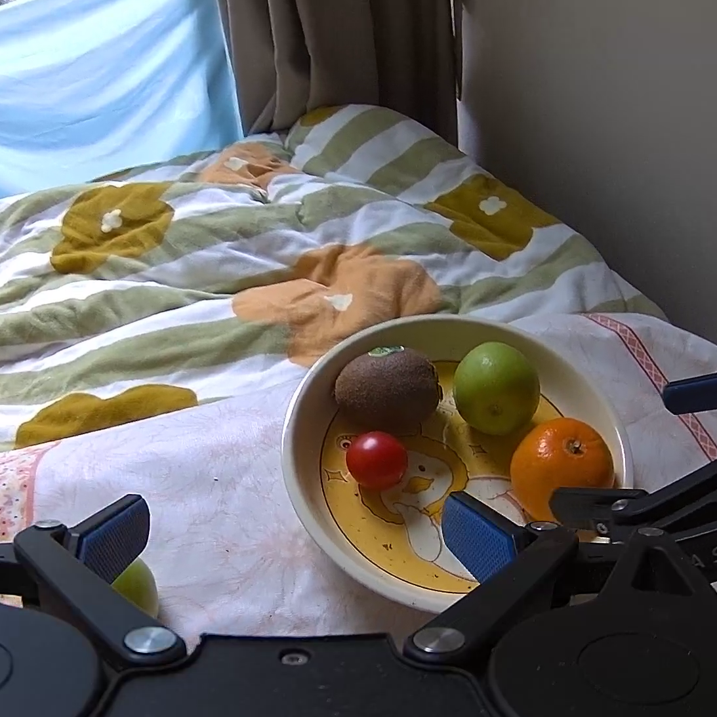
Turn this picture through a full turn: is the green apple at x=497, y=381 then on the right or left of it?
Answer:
Right.
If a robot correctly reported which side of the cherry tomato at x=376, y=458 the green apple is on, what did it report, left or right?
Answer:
Right.
